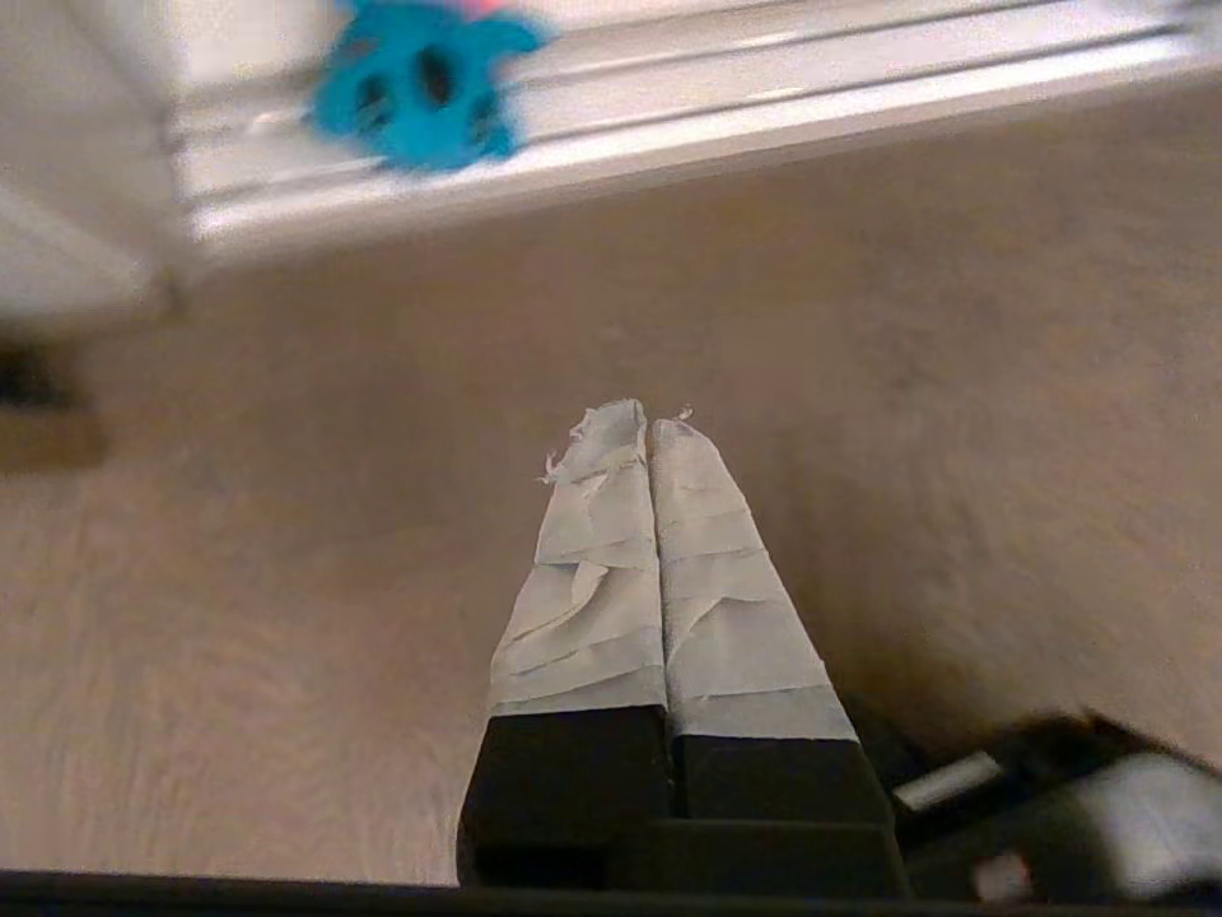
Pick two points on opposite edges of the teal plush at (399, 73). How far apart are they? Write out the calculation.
Actual span ≈ 10.7 cm
Edge pixels: (329, 54), (505, 102)
Span in pixels = √((505 − 329)² + (102 − 54)²) = 182 px
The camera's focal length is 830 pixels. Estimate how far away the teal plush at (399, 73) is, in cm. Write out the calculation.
Depth = focal length × actual span / span in pixels = 830 × 10.7 / 182 = 48.8 cm
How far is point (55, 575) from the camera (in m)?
0.561
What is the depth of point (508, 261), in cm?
63.7
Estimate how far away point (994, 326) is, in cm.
73.6
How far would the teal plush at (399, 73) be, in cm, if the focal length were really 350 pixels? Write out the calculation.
Depth = focal length × actual span / span in pixels = 350 × 10.7 / 182 = 20.6 cm
